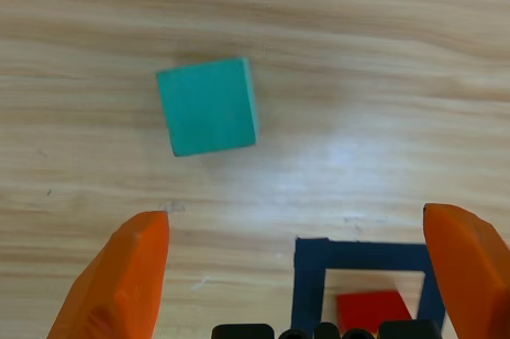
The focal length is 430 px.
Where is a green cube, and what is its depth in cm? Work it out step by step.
Location: (209, 103)
Edges: (164, 115), (254, 99)
Apparent span = √((254 - 164)² + (115 - 99)²) = 91 px
Physical span ≈ 4.2 cm
Distance from the camera = focal length · physical span / apparent span = 430 · 4.2 / 91 = 19.8 cm
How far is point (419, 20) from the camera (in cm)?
22.2
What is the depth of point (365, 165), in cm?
24.9
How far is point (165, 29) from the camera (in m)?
0.22
